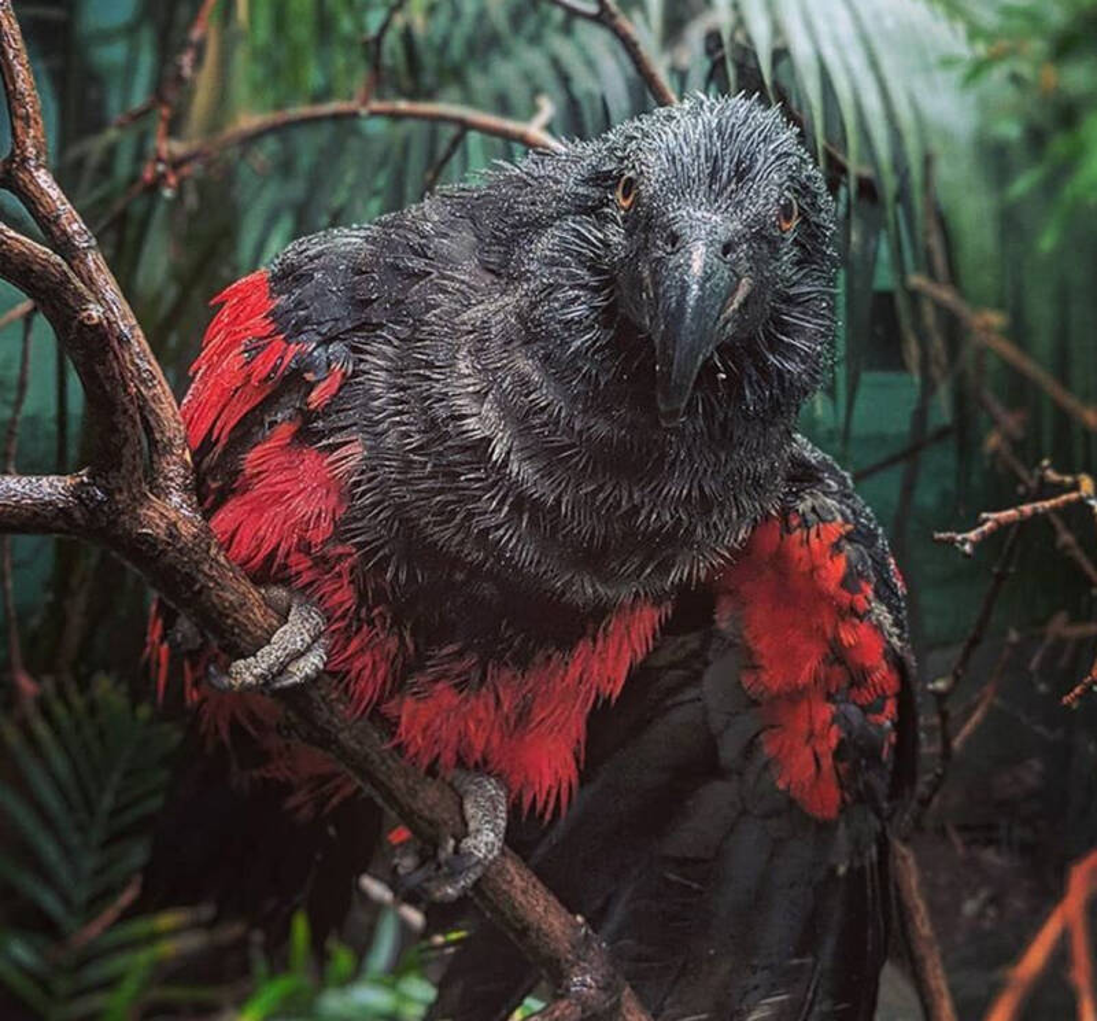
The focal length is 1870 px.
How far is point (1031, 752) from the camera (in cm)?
60.3
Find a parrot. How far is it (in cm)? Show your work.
Pixel: (554, 478)
Endpoints: (191, 382), (890, 574)
Span in pixels = √((890 − 191)² + (574 − 382)²) = 725 px
True span ≈ 22.0 cm
Distance = focal length × true span / span in pixels = 1870 × 22.0 / 725 = 56.7 cm
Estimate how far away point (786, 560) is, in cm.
59.7
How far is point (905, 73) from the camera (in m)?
0.568
